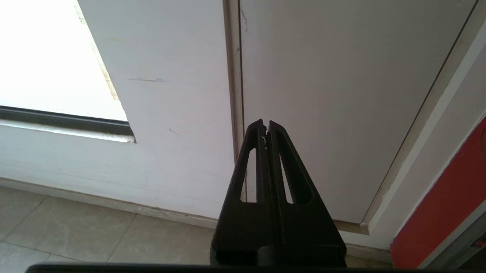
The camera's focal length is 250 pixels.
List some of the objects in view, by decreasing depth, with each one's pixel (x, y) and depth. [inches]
- window: [51, 65]; 37.0 in
- white door: [347, 81]; 27.0 in

